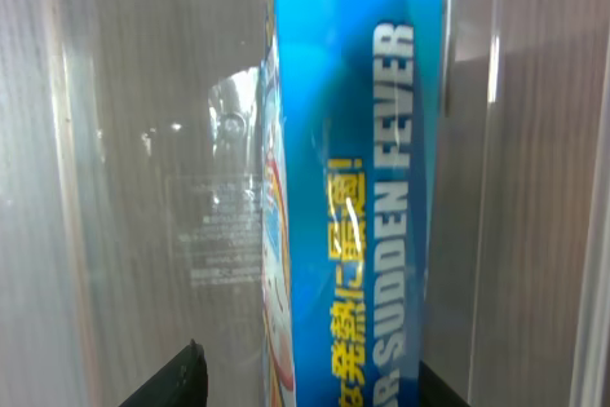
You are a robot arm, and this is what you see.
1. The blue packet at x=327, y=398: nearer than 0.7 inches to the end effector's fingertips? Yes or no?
no
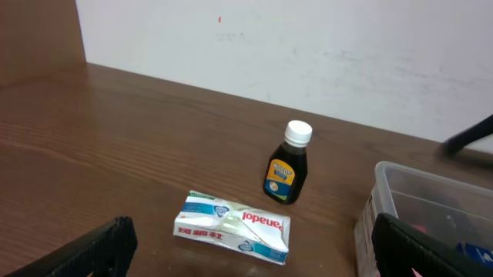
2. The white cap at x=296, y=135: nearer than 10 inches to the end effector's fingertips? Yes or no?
yes
